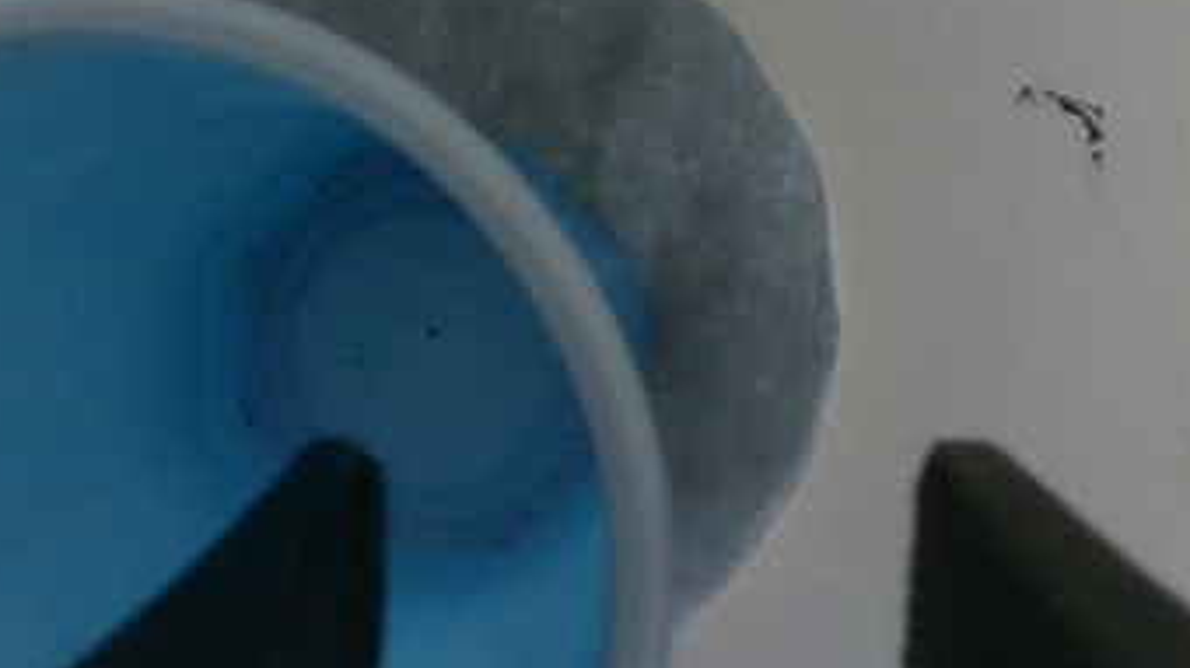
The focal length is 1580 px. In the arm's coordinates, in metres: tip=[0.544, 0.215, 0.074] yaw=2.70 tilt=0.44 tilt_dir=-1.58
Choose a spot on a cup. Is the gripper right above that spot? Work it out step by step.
Cup: at (106, 250)
Going straight down, the gripper lands at: (701, 468)
Gap right in the image: about -0.061 m
Gap up in the image: about 0.023 m
Image right, in the arm's axes = (cos(yaw), sin(yaw)) = (cos(2.70), sin(2.70)) = (-0.904, 0.427)
Image up, in the arm's axes = (-sin(yaw), cos(yaw)) = (-0.427, -0.904)
Move = gap right * image right + gap up * image up = -0.061 * (-0.904, 0.427) + 0.023 * (-0.427, -0.904) = (0.045, -0.047) m
New position = tip + move = (0.544, 0.215) + (0.045, -0.047) = (0.589, 0.168) m
Distance to move = sqrt(0.045^2 + (-0.047)^2) = 0.065 m
Lined up (within 0.02 m)? 0.065 >= 0.02, so no
